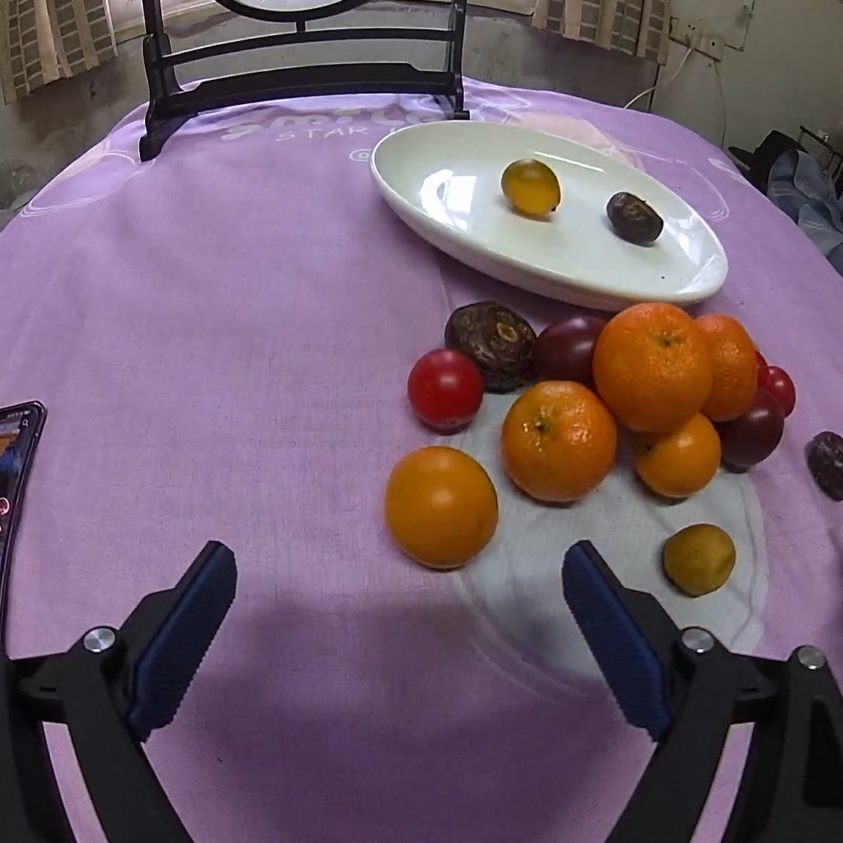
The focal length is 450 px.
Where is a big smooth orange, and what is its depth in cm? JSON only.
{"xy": [440, 506], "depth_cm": 12.8}
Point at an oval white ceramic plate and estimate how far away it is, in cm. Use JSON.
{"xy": [442, 166], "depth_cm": 30.4}
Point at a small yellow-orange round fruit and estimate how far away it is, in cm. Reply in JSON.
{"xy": [530, 185], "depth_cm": 26.6}
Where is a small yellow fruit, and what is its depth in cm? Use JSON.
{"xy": [698, 559], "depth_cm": 12.9}
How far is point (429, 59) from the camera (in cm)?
43.5
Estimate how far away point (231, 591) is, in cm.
10.7
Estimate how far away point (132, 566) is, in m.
0.142
